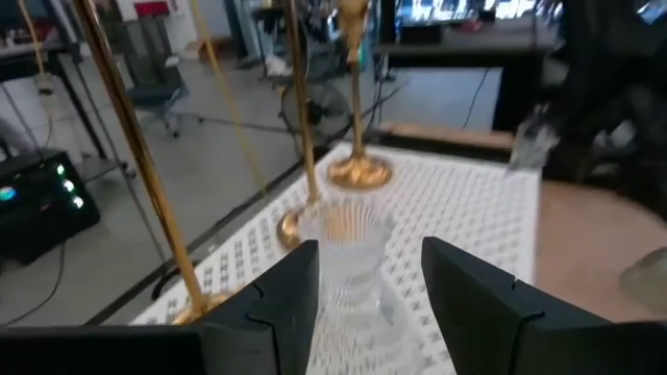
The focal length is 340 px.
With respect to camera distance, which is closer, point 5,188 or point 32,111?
point 5,188

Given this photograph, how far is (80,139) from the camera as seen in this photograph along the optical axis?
8.973ft

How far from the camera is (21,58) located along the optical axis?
6.403ft

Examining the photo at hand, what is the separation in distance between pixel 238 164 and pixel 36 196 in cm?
122.8

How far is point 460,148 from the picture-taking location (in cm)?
65.5

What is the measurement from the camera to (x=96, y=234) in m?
2.007

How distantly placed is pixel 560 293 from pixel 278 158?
244.8cm

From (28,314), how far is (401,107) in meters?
3.212

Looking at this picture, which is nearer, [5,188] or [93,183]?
[5,188]

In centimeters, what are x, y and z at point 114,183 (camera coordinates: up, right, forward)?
(5.5, -169.6, 255.3)

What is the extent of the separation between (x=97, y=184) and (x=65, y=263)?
3.069 feet

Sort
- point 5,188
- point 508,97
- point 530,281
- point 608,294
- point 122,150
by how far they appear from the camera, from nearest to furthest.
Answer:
point 530,281
point 608,294
point 508,97
point 5,188
point 122,150

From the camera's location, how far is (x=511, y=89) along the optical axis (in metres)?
0.858

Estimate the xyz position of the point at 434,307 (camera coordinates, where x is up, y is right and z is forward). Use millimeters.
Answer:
(-34, 28, 97)

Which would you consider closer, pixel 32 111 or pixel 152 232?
pixel 152 232

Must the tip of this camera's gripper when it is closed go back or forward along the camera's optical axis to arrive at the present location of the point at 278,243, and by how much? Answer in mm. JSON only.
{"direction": "forward", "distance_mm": 154}

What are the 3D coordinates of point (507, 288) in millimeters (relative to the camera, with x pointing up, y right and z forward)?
(-20, 35, 70)

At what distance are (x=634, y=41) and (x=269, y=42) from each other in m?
4.975

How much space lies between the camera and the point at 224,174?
8.297 ft

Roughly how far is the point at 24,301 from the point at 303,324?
7.118 feet

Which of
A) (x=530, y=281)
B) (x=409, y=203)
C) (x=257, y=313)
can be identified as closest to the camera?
(x=257, y=313)

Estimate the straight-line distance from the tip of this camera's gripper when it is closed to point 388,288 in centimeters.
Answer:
12.0

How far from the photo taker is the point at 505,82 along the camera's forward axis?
2.800 ft

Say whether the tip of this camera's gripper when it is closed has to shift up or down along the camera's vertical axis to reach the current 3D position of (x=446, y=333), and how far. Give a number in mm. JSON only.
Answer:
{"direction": "down", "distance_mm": 19}

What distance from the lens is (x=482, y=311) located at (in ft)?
0.231

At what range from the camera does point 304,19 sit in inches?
169.72

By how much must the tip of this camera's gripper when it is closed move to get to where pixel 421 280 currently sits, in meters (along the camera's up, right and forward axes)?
(-0.040, 0.046, 0.112)
